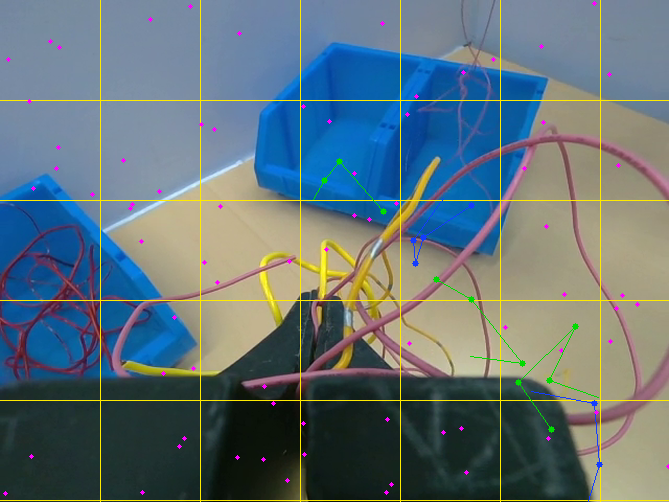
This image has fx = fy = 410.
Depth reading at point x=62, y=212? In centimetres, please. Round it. ~45 centimeters
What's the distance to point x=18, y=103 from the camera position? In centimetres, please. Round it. ~40 centimeters
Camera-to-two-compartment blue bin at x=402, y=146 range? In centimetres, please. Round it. ~51 centimeters
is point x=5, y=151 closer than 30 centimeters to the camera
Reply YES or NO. NO
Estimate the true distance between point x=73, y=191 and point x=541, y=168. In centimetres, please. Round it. ~61 centimeters
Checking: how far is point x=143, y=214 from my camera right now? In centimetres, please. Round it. ~55 centimeters
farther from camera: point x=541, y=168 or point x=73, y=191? point x=541, y=168
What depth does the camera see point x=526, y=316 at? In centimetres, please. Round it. ~43 centimeters
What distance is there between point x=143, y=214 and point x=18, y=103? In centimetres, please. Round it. ~19 centimeters
